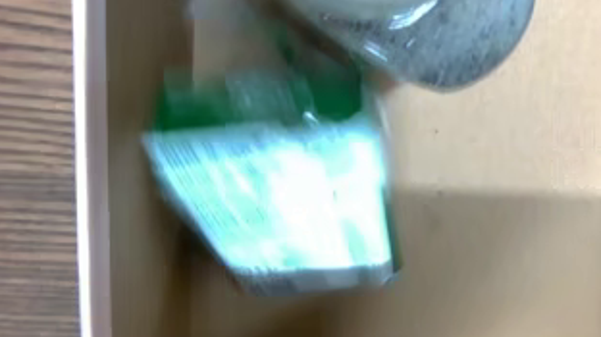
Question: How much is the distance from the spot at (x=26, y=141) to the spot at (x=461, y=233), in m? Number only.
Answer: 0.158

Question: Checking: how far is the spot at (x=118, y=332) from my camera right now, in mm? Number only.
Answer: 149

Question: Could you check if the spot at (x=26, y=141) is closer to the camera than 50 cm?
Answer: Yes.

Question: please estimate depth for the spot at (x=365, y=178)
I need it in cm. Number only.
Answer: 16.0

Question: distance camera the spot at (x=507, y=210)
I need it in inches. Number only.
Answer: 9.1

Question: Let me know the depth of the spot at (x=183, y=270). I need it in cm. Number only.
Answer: 22.5

